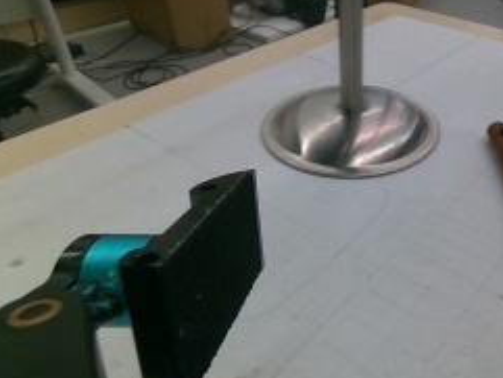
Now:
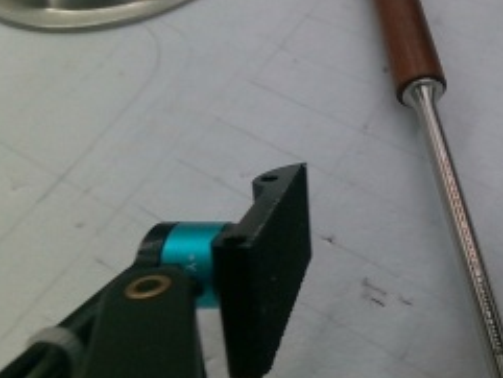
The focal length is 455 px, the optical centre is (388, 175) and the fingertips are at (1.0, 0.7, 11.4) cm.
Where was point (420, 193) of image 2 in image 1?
out of view
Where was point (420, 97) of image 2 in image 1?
out of view
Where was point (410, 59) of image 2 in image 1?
out of view
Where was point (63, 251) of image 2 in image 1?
[352, 284]
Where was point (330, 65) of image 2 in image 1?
[486, 212]
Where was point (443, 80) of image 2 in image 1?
out of view
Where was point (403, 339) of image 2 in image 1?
out of view
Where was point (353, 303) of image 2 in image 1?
out of view
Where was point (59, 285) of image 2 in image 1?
[353, 299]
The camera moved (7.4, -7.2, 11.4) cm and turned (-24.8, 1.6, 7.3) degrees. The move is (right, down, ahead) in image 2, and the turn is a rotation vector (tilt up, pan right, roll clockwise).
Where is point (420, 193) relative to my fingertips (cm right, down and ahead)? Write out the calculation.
Match in image 1: out of view, so can't triangulate
Depth by eye ≈ 14.7 cm
Right of the camera = (x - centre x) * depth / focal length = (420 - 388) * 14.7 / 455 = 1.0 cm
Down from the camera = (y - centre y) * depth / focal length = (193 - 175) * 14.7 / 455 = 0.6 cm
From the fingertips = (right, down, depth) - fingertips = (1.0, 0.6, 14.7) - (1.0, 0.7, 11.4) = (0.0, -0.1, 3.3) cm
Between the fingers? no
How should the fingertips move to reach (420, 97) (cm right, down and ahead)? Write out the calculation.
Match in image 1: out of view, so can't triangulate
Depth by eye ≈ 14.5 cm
Right of the camera = (x - centre x) * depth / focal length = (420 - 388) * 14.5 / 455 = 1.0 cm
Down from the camera = (y - centre y) * depth / focal length = (97 - 175) * 14.5 / 455 = -2.5 cm
From the fingertips = (right, down, depth) - fingertips = (1.0, -2.5, 14.5) - (1.0, 0.7, 11.4) = (0.0, -3.2, 3.1) cm
Between the fingers? no
